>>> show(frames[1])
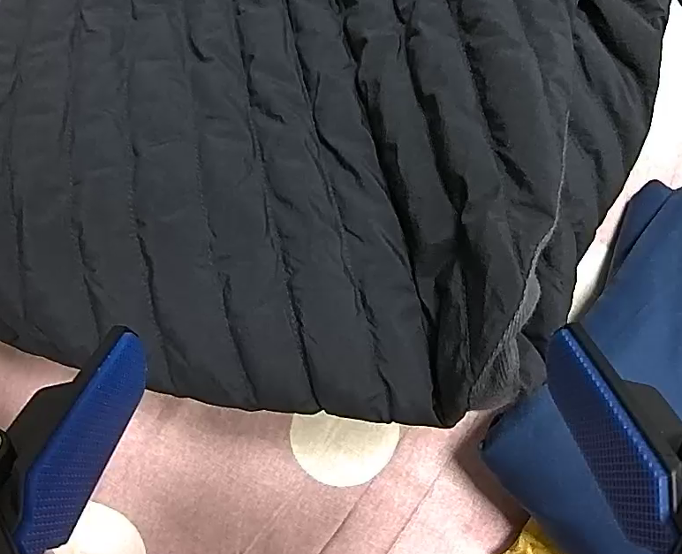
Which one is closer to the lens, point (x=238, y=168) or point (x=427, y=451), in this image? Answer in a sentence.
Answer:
Point (x=238, y=168) is in front.
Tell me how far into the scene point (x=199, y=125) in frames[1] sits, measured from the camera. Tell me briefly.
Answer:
0.22 m or so.
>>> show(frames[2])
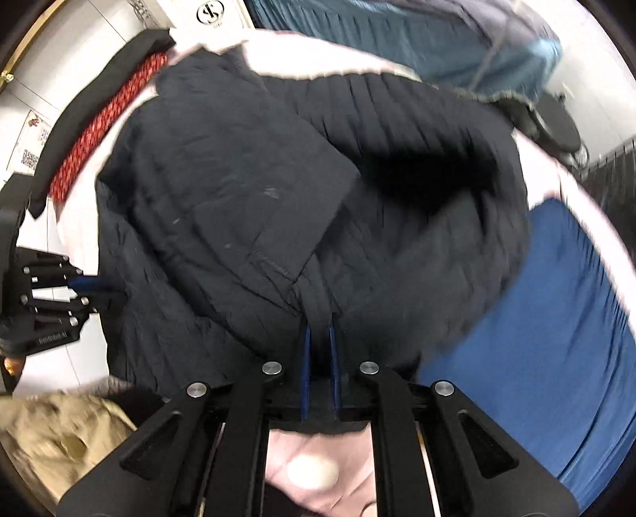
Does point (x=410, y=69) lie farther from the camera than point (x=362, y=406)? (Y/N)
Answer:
Y
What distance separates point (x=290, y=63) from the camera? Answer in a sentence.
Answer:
Its depth is about 0.33 m.
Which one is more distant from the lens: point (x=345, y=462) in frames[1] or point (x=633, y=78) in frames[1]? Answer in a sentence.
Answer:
Point (x=345, y=462) in frames[1] is further away.
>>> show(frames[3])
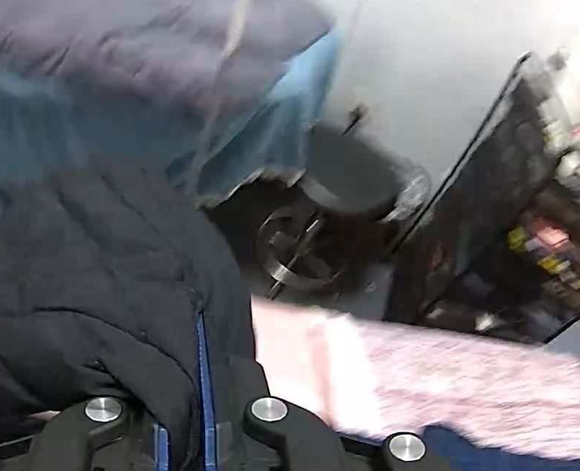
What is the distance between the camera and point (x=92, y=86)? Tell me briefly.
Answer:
Roughly 0.77 m.
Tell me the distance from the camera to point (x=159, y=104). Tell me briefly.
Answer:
0.77 m or so.
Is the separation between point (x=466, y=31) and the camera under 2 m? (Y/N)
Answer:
Y
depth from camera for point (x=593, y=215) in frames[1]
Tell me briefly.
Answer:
0.21 m.
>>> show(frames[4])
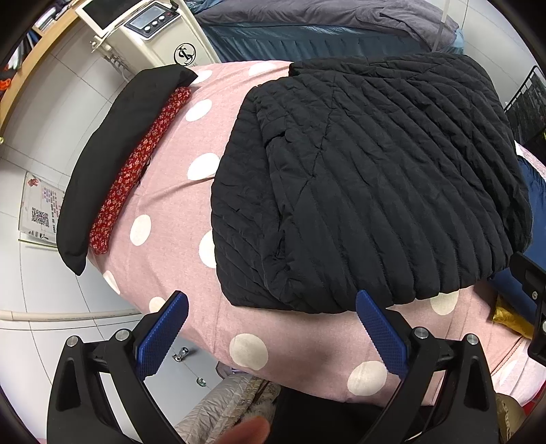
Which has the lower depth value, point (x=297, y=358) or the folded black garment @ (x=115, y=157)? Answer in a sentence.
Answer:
Pretty sure it's point (x=297, y=358).
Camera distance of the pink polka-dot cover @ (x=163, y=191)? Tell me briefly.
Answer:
Close to 0.42 m.
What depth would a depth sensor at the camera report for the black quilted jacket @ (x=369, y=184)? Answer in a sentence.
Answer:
The depth is 0.20 m.
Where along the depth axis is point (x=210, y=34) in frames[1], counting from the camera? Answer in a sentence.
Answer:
The depth is 0.23 m.
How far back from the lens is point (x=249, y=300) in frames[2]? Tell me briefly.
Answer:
Estimated at 0.13 m.
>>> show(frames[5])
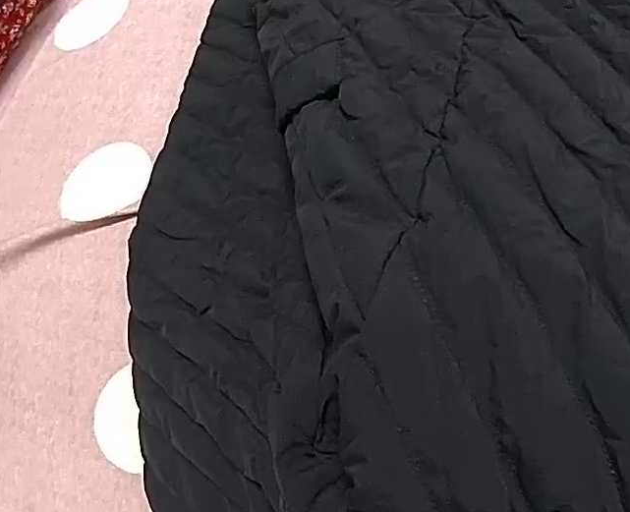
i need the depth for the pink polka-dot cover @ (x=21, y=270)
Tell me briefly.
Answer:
Somewhere near 0.41 m.
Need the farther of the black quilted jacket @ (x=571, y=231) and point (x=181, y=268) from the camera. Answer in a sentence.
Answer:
That would be point (x=181, y=268).
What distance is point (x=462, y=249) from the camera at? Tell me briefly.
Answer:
0.21 m or so.
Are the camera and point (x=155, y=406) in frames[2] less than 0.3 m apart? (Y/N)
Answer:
Y
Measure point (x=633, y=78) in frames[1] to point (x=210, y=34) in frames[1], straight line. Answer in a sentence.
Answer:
My estimate is 0.20 m.
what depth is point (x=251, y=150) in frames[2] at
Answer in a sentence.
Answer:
Its depth is about 0.14 m.
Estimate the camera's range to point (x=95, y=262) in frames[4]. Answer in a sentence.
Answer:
Its depth is about 0.46 m.
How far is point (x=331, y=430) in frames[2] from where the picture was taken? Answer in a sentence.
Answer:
It's about 0.10 m away.
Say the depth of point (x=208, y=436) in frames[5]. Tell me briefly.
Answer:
Close to 0.31 m.
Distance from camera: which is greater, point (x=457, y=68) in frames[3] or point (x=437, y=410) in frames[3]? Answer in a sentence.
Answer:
Point (x=457, y=68) in frames[3] sits farther back.
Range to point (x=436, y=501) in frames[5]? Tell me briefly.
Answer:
Roughly 0.19 m from the viewpoint.
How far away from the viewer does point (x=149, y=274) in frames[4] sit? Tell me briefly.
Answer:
Around 0.39 m.
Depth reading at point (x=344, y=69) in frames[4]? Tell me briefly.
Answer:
Somewhere near 0.28 m.
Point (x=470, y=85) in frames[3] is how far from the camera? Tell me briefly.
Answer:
Close to 1.29 m.
